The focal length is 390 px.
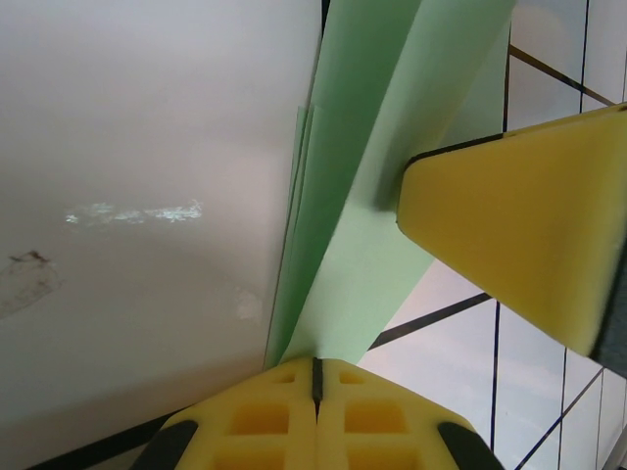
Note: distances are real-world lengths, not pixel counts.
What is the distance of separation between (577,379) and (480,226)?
269mm

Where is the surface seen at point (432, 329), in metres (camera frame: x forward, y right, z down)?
(0.134, 0.042, 0.032)

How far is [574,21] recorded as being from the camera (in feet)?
0.665

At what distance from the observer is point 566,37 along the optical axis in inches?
7.76

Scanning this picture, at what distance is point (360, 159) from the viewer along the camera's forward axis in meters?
0.089

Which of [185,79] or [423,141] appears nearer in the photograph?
[185,79]

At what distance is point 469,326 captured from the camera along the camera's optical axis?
0.497ft

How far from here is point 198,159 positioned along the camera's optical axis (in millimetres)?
74

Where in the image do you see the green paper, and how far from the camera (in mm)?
[362, 196], 93 mm

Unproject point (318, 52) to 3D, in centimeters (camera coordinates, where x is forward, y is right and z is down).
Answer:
(9.1, 0.2, -4.4)

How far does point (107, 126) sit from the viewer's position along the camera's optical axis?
63mm

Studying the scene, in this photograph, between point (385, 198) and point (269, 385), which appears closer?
point (269, 385)

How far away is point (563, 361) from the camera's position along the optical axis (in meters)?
0.238

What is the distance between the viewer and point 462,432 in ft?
0.199

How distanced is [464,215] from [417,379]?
84mm

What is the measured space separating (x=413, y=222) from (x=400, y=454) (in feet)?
0.131

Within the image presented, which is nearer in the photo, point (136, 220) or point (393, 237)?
point (136, 220)

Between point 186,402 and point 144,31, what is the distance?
6.9 cm
